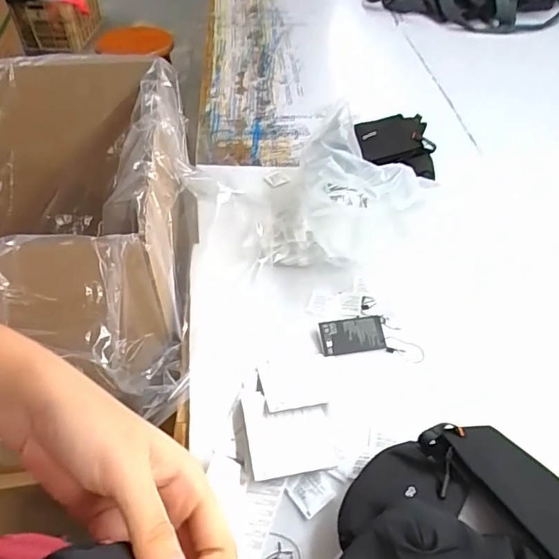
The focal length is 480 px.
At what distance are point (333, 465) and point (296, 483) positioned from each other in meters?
0.048

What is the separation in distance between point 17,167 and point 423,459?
39.59 inches

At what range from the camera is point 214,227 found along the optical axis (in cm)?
82.2

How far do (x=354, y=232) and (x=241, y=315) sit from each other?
8.70 inches

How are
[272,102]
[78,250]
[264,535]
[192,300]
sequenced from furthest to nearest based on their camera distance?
[272,102]
[192,300]
[78,250]
[264,535]

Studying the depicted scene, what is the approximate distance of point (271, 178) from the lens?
3.176 ft

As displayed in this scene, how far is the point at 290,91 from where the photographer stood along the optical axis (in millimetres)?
1315

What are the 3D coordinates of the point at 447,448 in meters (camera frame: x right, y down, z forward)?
(0.188, 0.189, 0.538)

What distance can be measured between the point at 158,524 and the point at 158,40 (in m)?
2.435

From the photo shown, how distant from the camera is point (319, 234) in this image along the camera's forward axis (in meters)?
0.764

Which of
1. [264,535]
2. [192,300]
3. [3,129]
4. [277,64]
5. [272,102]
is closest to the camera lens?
[264,535]

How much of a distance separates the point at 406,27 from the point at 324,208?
1334mm

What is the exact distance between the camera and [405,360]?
0.673 meters

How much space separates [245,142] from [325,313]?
0.534 meters

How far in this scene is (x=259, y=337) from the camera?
0.691 meters

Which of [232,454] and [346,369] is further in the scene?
[346,369]

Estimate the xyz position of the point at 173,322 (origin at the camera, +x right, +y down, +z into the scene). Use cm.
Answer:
(-14.6, 6.0, 66.6)

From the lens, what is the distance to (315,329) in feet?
2.319

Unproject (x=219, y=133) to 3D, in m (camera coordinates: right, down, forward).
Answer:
(-0.139, -0.338, 1.118)

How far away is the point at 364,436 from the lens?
588 millimetres

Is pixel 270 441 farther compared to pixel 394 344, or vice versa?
pixel 394 344

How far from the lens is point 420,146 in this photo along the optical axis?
991mm

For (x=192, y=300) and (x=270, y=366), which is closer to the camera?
(x=270, y=366)
